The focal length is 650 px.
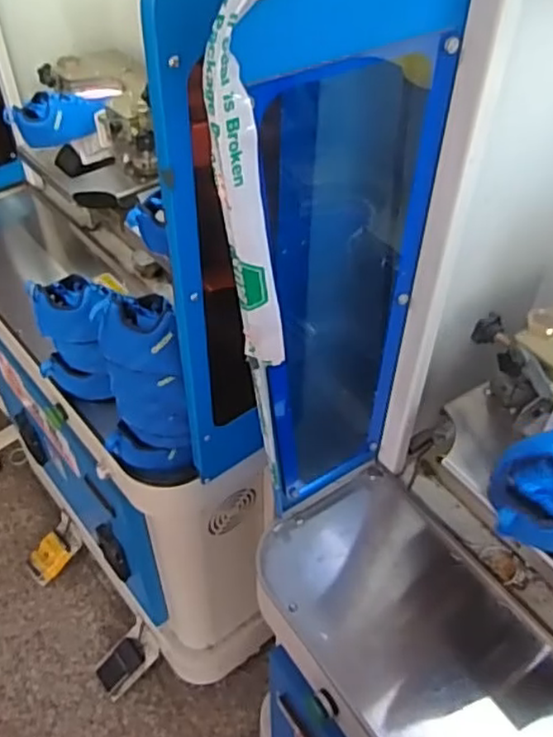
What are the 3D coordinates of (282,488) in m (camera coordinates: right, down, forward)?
(0.007, 0.139, 0.755)

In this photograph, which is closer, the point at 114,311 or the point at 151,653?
the point at 114,311

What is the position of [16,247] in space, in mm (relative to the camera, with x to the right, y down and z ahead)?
(-821, -382, 2043)

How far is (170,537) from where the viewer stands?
1015mm

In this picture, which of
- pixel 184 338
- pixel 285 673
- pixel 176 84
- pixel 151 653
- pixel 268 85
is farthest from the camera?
pixel 151 653

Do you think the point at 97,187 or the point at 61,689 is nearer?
the point at 97,187

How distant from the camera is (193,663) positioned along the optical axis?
1.324 m

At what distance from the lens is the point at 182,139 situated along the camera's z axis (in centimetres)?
52.1

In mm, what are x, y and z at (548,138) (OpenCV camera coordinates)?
(301, -255, 725)

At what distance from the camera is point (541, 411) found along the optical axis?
2.274ft

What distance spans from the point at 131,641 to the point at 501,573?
3.134 feet

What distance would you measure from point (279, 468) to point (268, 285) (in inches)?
11.00

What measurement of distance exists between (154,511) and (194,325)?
38.8 cm

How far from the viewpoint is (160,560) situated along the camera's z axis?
3.576ft

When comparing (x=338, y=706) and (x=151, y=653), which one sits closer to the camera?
(x=338, y=706)

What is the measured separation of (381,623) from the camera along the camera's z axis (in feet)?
2.886

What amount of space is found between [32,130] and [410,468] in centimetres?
77.5

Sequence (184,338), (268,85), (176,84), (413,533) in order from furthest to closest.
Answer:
1. (413,533)
2. (184,338)
3. (176,84)
4. (268,85)

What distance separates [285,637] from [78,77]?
3.231 ft

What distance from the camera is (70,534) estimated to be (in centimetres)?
160.6

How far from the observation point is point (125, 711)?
54.88 inches

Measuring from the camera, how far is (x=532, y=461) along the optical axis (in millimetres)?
588

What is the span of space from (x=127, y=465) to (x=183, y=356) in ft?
0.719
